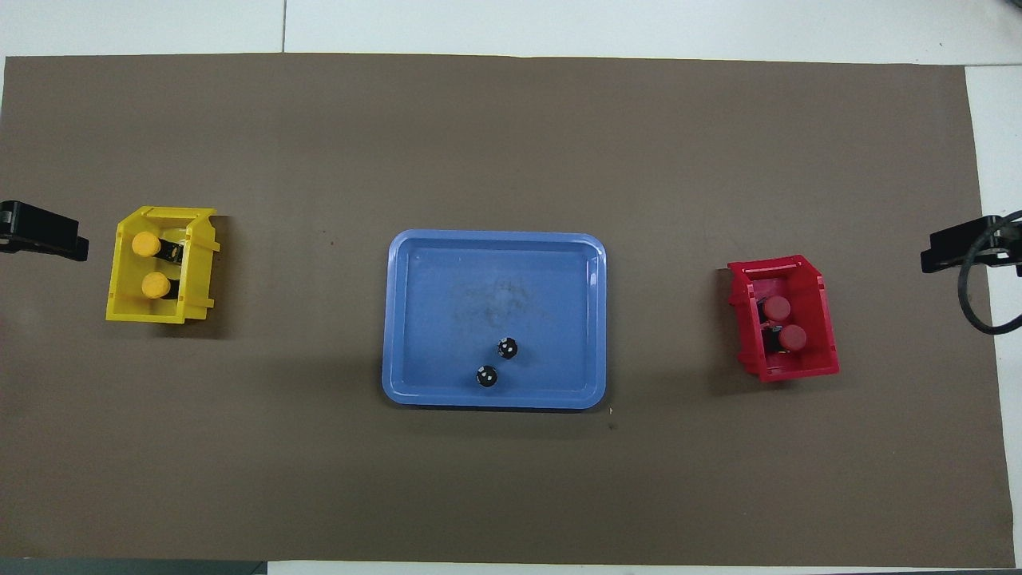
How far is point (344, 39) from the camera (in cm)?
90.5
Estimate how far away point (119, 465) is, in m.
0.822
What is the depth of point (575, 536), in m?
0.815
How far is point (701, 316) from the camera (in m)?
0.851
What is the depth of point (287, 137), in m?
0.882
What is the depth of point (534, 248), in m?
0.855
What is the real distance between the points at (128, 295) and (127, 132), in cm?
28.2
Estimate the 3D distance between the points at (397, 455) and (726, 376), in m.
0.519
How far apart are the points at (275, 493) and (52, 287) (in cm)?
47.9
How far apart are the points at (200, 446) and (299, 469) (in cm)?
15.5
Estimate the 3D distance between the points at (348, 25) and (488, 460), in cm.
74.3
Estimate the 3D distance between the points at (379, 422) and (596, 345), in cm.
35.1
